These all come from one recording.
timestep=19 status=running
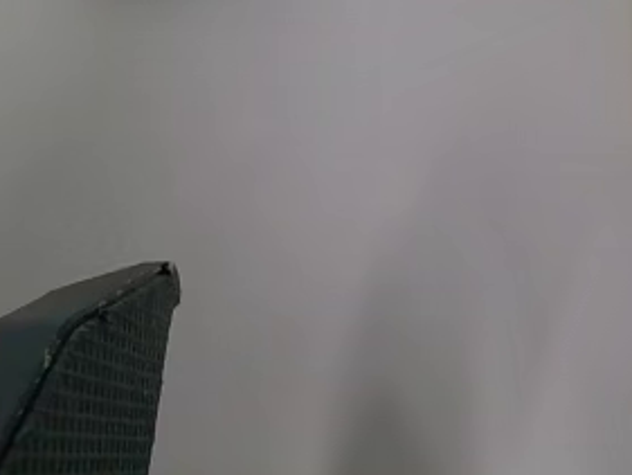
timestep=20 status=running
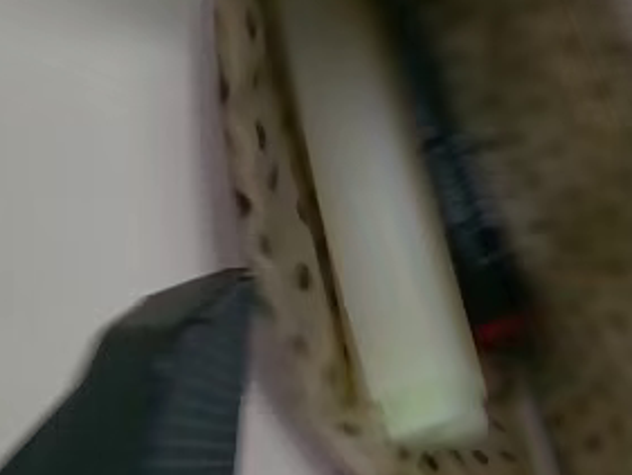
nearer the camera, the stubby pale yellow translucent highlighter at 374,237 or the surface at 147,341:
surface at 147,341
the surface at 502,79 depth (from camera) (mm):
181
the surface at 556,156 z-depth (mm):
186
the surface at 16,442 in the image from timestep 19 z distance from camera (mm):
65
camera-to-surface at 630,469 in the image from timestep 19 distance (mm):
136
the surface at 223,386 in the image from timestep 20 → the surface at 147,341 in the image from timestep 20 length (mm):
12
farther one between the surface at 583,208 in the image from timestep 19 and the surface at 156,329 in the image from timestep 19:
surface at 583,208 in the image from timestep 19
